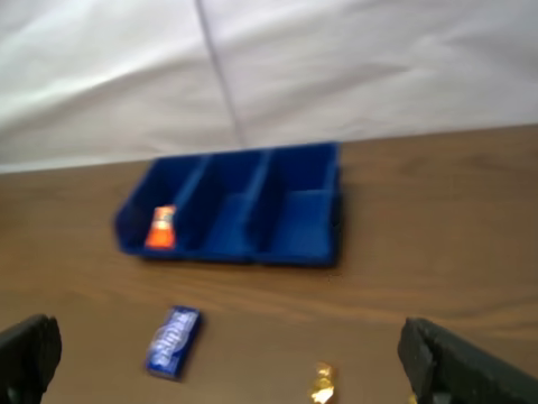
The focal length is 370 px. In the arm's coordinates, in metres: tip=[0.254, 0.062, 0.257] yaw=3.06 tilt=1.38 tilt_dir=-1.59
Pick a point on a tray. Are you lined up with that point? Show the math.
Tray: at (297, 213)
Going straight down, the gripper lands: below the picture
Gap right in the picture ≈ 0.006 m
Gap up in the picture ≈ 0.338 m
Picture right, in the arm's axes = (cos(yaw), sin(yaw)) = (cos(3.06), sin(3.06)) = (-0.997, 0.082)
Picture up, in the arm's axes = (-sin(yaw), cos(yaw)) = (-0.082, -0.997)
Move = gap right × picture right + gap up × picture up = 0.006 × (-0.997, 0.082) + 0.338 × (-0.082, -0.997) = (-0.034, -0.336) m
Goal = tip + move = (0.254, 0.062) + (-0.034, -0.336) = (0.220, -0.274) m
Length of the move = √((-0.034)² + (-0.336)²) = 0.338 m
Lined up (within 0.02 m)? 0.338 ≥ 0.02, so no
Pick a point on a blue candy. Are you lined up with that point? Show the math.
Blue candy: at (175, 341)
Going straight down, the gripper lands: below the picture
Gap right in the picture ≈ -0.145 m
Gap up in the picture ≈ 0.152 m
Picture right, in the arm's axes = (cos(yaw), sin(yaw)) = (cos(3.06), sin(3.06)) = (-0.997, 0.082)
Picture up, in the arm's axes = (-sin(yaw), cos(yaw)) = (-0.082, -0.997)
Move = gap right × picture right + gap up × picture up = -0.145 × (-0.997, 0.082) + 0.152 × (-0.082, -0.997) = (0.132, -0.163) m
Goal = tip + move = (0.254, 0.062) + (0.132, -0.163) = (0.386, -0.101) m
Length of the move = √(0.132² + (-0.163)²) = 0.210 m
Lined up (within 0.02 m)? 0.210 ≥ 0.02, so no
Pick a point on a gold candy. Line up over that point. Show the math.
Gold candy: at (322, 380)
Going straight down, the gripper lands: below the picture
Gap right in the picture ≈ 0.002 m
Gap up in the picture ≈ 0.099 m
Picture right, in the arm's axes = (cos(yaw), sin(yaw)) = (cos(3.06), sin(3.06)) = (-0.997, 0.082)
Picture up, in the arm's axes = (-sin(yaw), cos(yaw)) = (-0.082, -0.997)
Move = gap right × picture right + gap up × picture up = 0.002 × (-0.997, 0.082) + 0.099 × (-0.082, -0.997) = (-0.010, -0.099) m
Goal = tip + move = (0.254, 0.062) + (-0.010, -0.099) = (0.244, -0.037) m
Length of the move = √((-0.010)² + (-0.099)²) = 0.100 m
Lined up already (within 0.02 m)? 0.100 ≥ 0.02, so no
